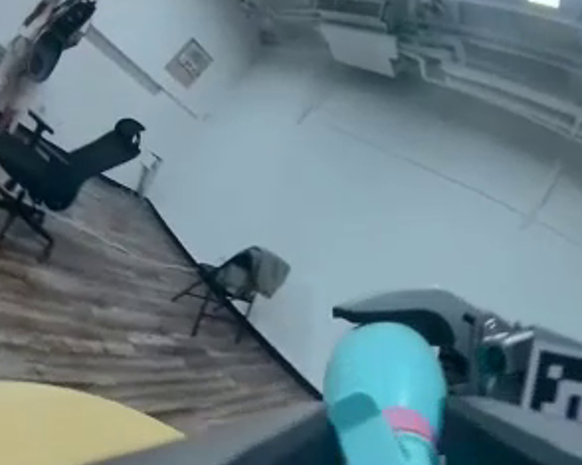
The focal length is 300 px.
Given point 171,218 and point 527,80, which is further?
point 171,218

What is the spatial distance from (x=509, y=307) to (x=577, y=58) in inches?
99.64

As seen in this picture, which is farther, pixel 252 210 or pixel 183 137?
pixel 183 137

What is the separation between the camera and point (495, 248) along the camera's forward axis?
2218 mm

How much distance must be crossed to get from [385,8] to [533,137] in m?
2.060

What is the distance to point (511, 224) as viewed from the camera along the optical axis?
2194 mm

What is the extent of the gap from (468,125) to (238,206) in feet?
9.907

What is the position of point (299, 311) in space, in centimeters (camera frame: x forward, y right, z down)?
(311.8, 7.0, 82.1)

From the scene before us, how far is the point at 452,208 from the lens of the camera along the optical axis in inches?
100.98

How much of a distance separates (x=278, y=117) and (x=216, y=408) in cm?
377.5

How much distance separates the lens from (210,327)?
302.6cm

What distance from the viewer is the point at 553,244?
75.69 inches

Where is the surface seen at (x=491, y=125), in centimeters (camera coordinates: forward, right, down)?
(259.8, 204.9, -120.6)

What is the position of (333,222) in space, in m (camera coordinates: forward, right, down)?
(3.248, 0.450, -0.110)

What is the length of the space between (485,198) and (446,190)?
1.338ft

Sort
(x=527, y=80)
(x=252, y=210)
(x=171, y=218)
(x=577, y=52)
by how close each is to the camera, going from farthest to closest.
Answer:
(x=171, y=218) > (x=252, y=210) > (x=527, y=80) > (x=577, y=52)

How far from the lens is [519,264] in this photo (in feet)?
6.739

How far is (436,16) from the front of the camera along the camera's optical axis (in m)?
2.623

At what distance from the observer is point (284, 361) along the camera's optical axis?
9.930 ft

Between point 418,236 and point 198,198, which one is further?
point 198,198

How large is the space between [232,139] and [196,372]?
3551 millimetres

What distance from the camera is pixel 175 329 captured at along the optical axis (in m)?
2.628

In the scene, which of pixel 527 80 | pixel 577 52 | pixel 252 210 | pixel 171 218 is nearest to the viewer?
pixel 577 52
